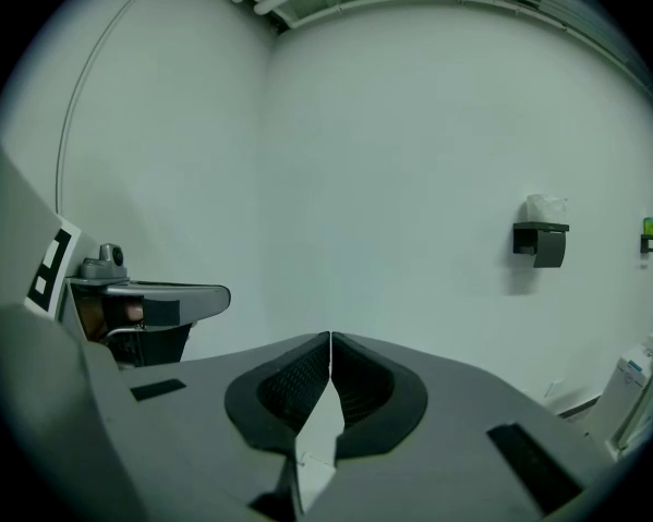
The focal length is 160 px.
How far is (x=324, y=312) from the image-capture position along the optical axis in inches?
26.52

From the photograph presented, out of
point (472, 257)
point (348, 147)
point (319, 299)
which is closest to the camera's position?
point (472, 257)

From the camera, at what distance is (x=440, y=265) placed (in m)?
0.472

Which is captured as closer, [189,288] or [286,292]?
[189,288]

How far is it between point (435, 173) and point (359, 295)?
1.652ft

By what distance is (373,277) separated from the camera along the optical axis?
0.571 m

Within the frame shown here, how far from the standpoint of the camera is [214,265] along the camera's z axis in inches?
21.95

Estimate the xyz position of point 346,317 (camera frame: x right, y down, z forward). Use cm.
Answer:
(7.7, 22.7, 63.7)

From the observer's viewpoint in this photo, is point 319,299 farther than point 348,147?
Yes

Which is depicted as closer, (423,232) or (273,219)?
(423,232)

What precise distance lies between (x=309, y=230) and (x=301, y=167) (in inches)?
10.68

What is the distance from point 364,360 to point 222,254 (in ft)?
2.200

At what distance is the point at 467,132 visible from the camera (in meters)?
0.356

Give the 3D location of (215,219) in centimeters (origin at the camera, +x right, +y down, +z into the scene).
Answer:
(-42.5, -15.5, 55.3)

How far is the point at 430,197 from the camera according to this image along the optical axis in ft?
1.494

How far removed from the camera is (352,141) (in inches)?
20.70

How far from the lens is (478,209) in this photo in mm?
395

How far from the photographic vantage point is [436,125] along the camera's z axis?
39.6 cm

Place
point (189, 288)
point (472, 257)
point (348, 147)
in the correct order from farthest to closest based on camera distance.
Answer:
point (348, 147) → point (472, 257) → point (189, 288)

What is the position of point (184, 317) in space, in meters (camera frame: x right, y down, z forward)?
(-0.104, 0.042, 0.098)

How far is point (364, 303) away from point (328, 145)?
63.0 centimetres

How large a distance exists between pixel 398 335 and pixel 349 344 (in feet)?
1.882

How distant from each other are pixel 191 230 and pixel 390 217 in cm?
67.9
